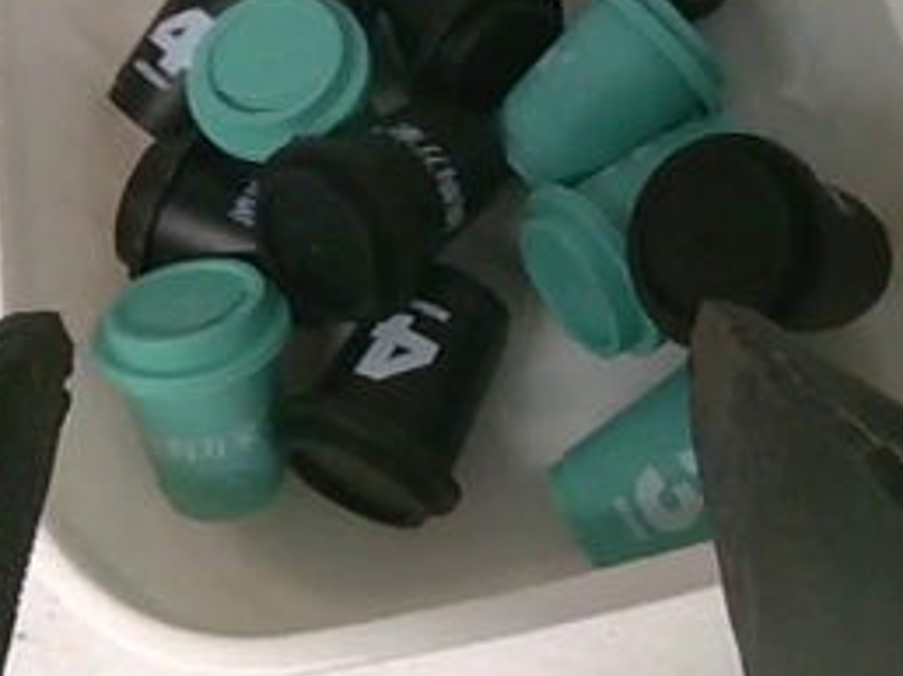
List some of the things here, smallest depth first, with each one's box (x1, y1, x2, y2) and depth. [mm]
1. teal toy cup: [550, 368, 710, 567], 231 mm
2. teal toy cup: [94, 259, 294, 522], 237 mm
3. teal toy cup: [518, 112, 735, 357], 248 mm

